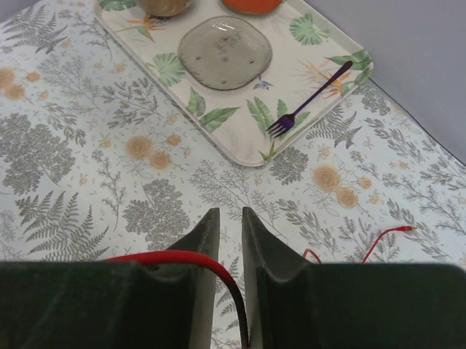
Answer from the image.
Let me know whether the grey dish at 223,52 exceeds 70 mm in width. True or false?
true
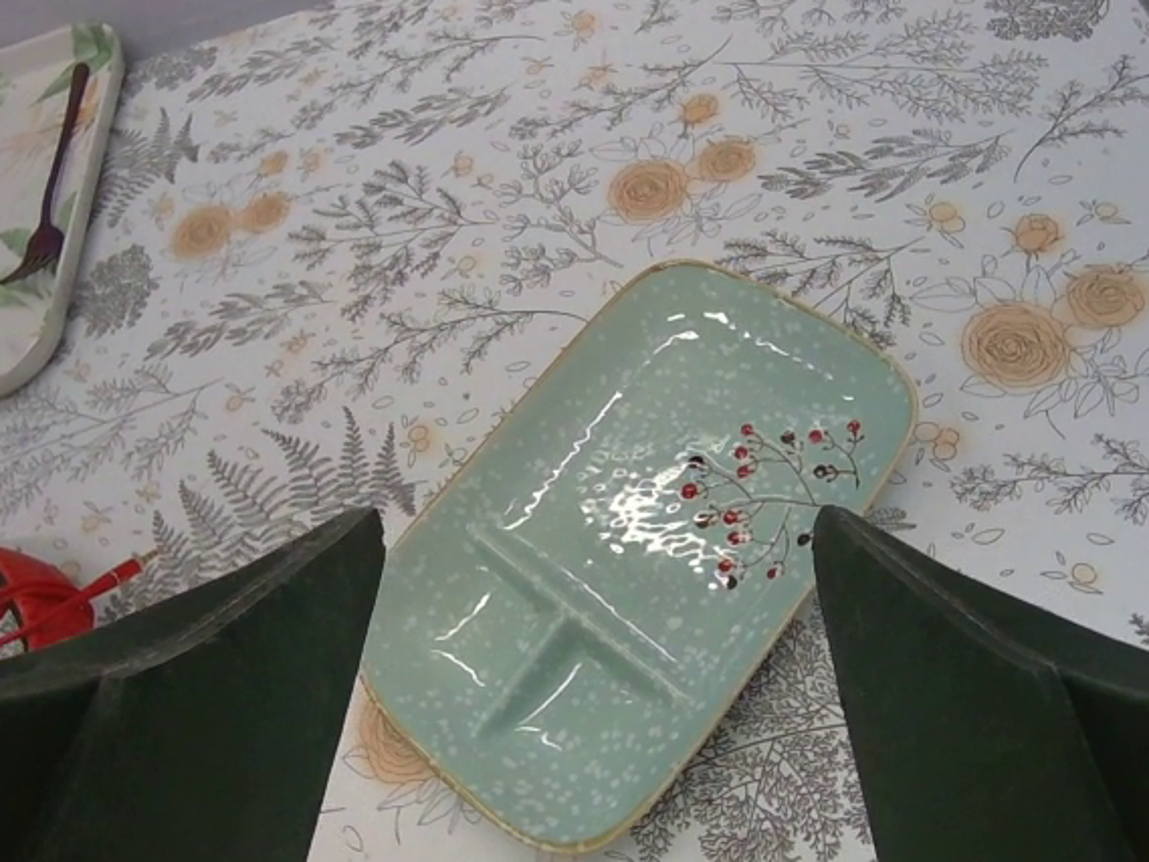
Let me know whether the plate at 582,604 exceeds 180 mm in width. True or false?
false
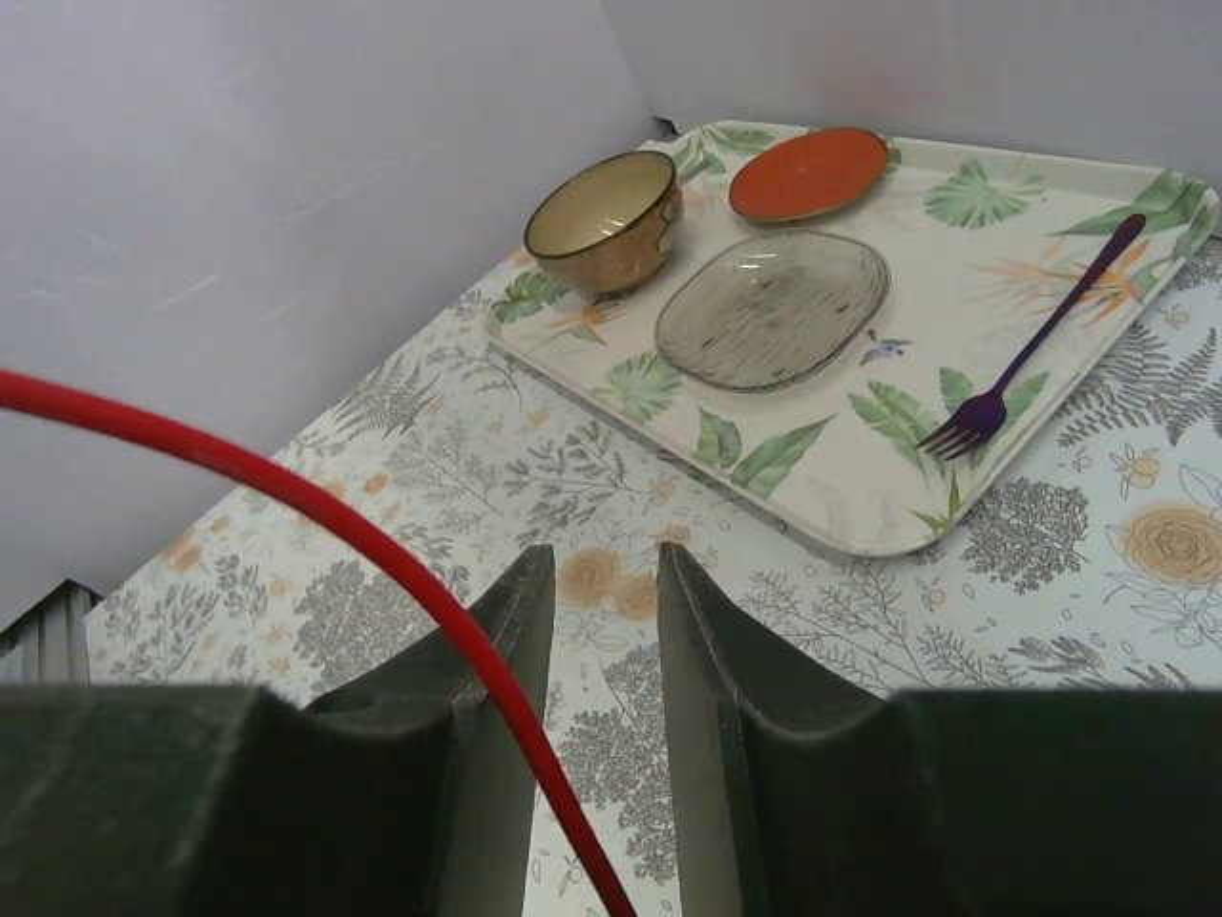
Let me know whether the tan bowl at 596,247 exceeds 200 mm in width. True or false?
false
